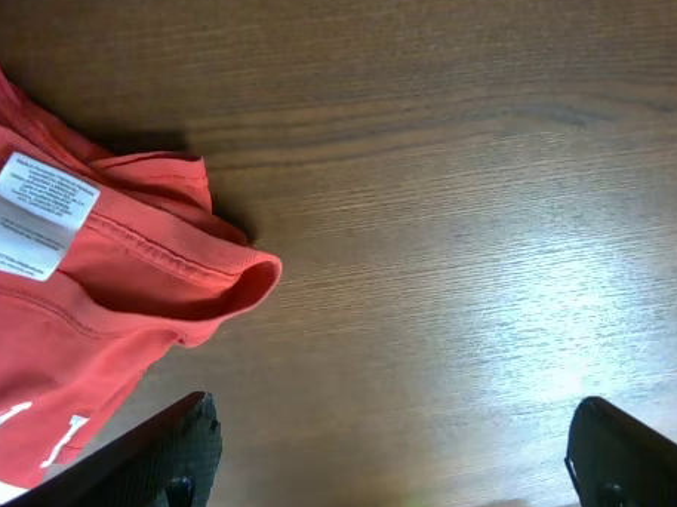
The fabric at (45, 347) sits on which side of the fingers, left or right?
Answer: left
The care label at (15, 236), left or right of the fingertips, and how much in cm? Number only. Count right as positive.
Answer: -18.0
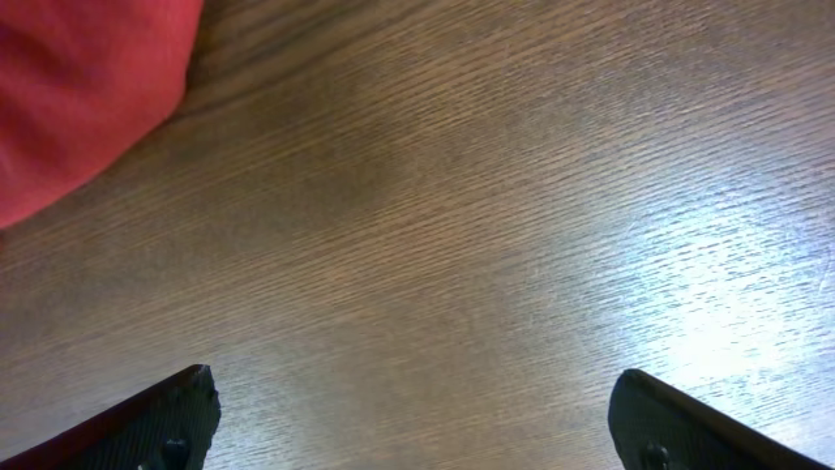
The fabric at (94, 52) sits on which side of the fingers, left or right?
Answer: left
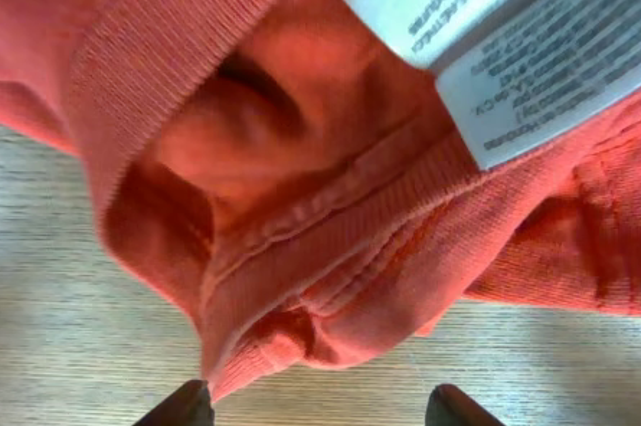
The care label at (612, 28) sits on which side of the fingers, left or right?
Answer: right
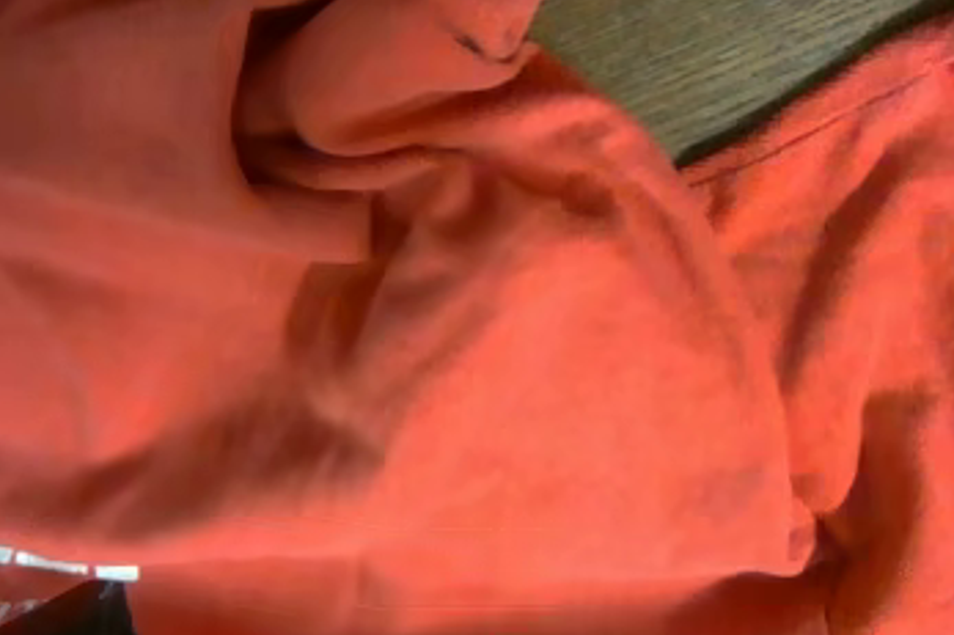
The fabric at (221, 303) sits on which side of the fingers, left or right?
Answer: left
